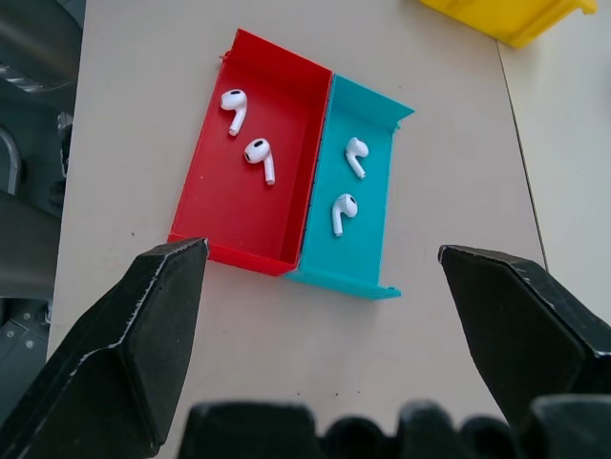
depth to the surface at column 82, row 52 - 231 mm
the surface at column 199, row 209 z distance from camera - 231 mm
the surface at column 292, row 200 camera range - 255 mm
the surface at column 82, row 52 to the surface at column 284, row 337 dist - 216 mm
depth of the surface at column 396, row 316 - 266 mm
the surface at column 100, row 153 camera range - 220 mm
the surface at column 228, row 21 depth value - 279 mm
